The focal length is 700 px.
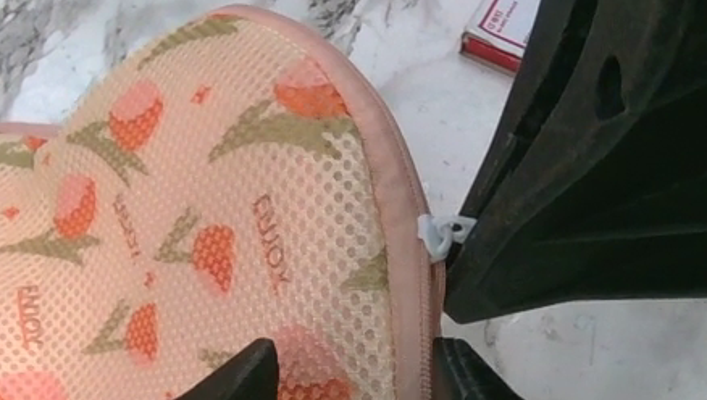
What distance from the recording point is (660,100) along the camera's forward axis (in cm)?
9.3

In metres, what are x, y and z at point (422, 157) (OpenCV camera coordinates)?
(0.031, -0.018, 0.310)

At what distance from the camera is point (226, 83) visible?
186 millimetres

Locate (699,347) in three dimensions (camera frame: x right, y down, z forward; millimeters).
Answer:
(137, 58, 265)

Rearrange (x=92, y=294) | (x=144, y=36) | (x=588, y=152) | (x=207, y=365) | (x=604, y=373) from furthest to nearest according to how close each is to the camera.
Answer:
(x=144, y=36)
(x=604, y=373)
(x=92, y=294)
(x=207, y=365)
(x=588, y=152)

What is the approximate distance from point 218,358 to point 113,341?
5.8 cm

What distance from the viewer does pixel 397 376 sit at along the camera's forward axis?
139mm

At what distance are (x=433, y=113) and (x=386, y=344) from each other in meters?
0.193

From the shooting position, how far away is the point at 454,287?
0.495 ft

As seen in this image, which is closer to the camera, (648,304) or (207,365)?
(207,365)

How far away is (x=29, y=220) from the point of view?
25.1 cm

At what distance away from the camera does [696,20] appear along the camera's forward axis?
8.4 centimetres

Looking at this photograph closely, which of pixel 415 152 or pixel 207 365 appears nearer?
pixel 207 365

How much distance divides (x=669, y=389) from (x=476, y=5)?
19.4 cm

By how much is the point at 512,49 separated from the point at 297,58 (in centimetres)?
16.0

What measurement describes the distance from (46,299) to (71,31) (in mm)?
173

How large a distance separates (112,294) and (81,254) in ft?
0.077

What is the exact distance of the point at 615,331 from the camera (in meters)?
0.271

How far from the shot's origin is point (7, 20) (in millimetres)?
364

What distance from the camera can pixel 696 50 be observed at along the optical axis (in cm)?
8.7

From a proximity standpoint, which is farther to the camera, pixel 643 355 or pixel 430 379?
pixel 643 355

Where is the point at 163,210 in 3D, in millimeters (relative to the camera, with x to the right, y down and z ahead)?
(-52, 3, 195)

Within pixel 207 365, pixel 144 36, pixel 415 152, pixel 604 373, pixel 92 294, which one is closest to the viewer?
pixel 207 365
